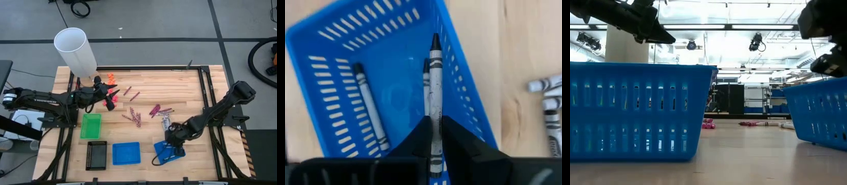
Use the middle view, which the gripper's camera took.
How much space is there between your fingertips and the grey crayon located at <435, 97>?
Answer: 1.7 centimetres
